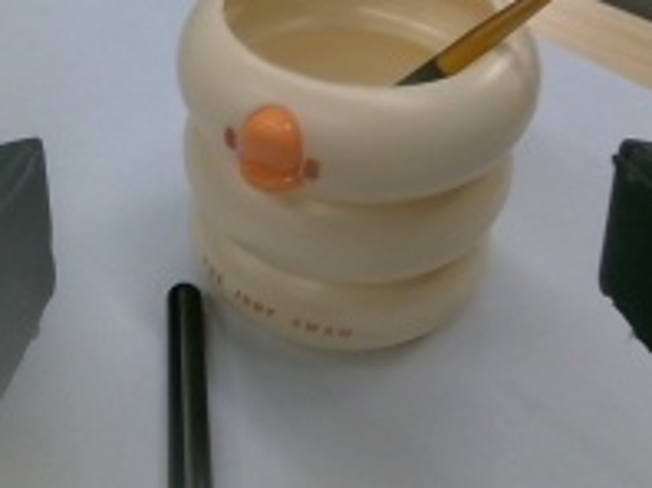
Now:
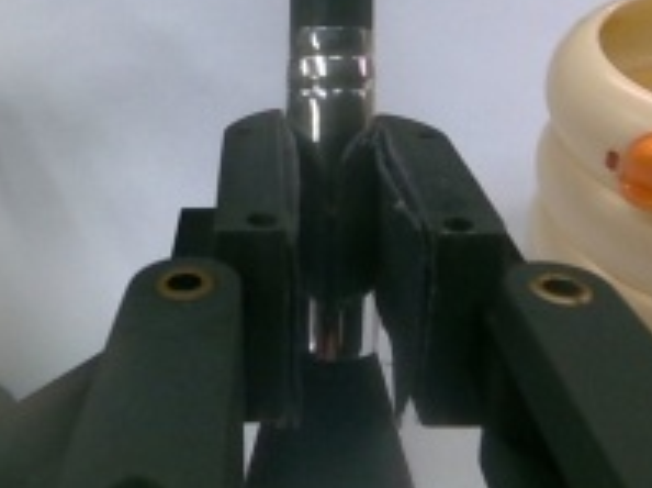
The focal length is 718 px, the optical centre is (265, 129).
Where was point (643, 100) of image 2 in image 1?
[262, 71]
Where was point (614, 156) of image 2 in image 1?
[231, 134]
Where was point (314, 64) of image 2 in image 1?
moved
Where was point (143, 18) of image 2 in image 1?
out of view
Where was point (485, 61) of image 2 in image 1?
[175, 31]
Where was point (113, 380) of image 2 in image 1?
on the gripper
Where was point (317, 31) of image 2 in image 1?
moved
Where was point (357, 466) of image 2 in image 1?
out of view
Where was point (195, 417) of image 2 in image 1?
on the gripper
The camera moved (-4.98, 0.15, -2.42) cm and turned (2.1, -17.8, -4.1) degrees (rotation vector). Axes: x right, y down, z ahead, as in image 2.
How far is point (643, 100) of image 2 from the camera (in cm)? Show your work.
Same point in image 1: (262, 71)
Lens distortion: small
With the camera's turn undone = (262, 71) rotated by (-2.1, 17.8, 4.1) degrees = (495, 104)
Disparity in x = 495 - 643 = -148 px
Pixels from centre = 495 - 265 = 230 px
Depth = (focal length × move right - pixels from centre × move ahead) / disparity = (718 × (-4.98) - 230 × (-2.42)) / (-148) = (-3575.64 - (-556.6)) / (-148) = -3019.04 / (-148) = 20.4 cm
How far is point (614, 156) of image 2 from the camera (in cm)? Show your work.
Same point in image 1: (231, 134)
Lens distortion: small
With the camera's turn undone = (231, 134) rotated by (-2.1, 17.8, 4.1) degrees = (457, 167)
Disparity in x = 457 - 614 = -157 px
Pixels from centre = 457 - 265 = 192 px
Depth = (focal length × move right - pixels from centre × move ahead) / disparity = (718 × (-4.98) - 192 × (-2.42)) / (-157) = (-3575.64 - (-464.64)) / (-157) = -3111 / (-157) = 19.8 cm
